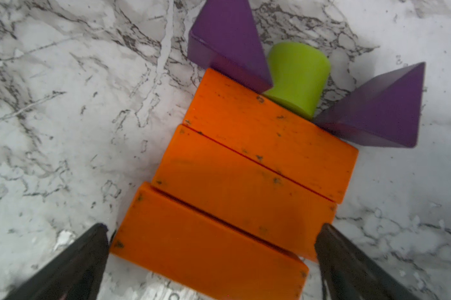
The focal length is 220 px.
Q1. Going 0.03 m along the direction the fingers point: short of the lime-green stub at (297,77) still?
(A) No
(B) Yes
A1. (B) Yes

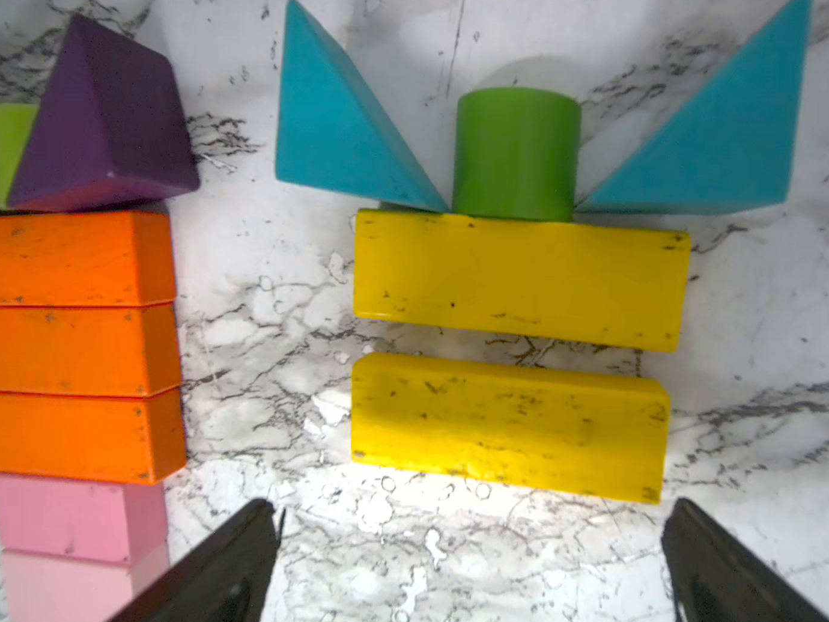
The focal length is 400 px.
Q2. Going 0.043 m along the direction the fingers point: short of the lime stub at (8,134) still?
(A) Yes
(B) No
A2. (A) Yes

